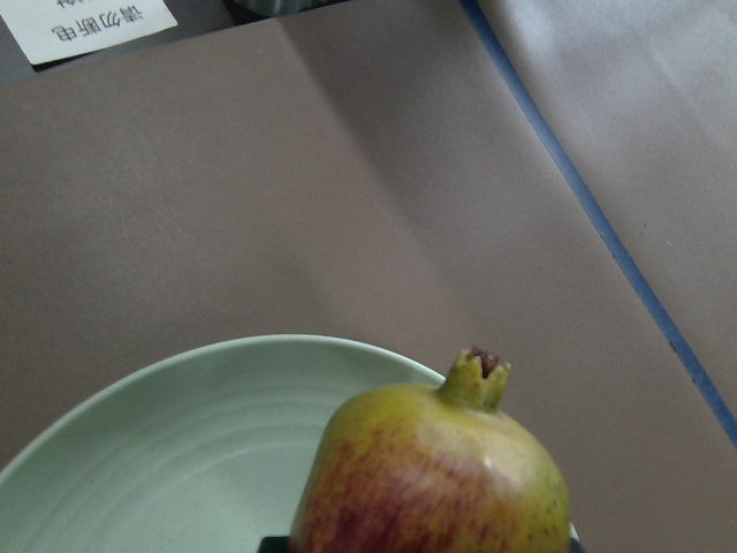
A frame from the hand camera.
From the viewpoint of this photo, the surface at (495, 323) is 25.2 cm away.
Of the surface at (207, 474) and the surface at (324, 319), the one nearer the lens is the surface at (207, 474).
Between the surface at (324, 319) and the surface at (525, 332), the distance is 9.8 cm.
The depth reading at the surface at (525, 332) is 25.5 cm.
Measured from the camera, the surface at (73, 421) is 16.8 cm away.
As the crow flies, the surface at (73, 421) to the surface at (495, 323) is 17.7 cm.
